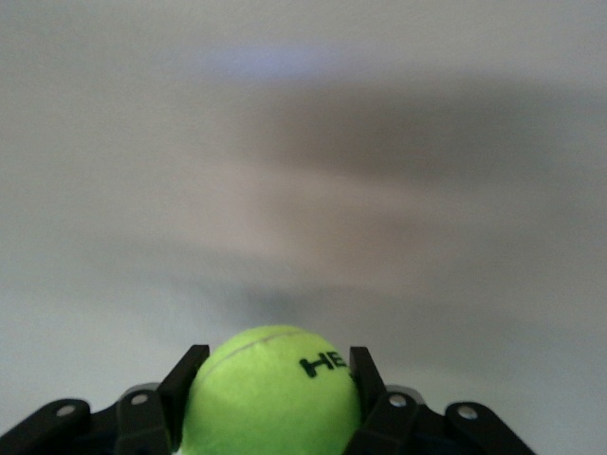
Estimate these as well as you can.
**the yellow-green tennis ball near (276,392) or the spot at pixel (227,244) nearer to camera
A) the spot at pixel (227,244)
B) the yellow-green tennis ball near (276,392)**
B)

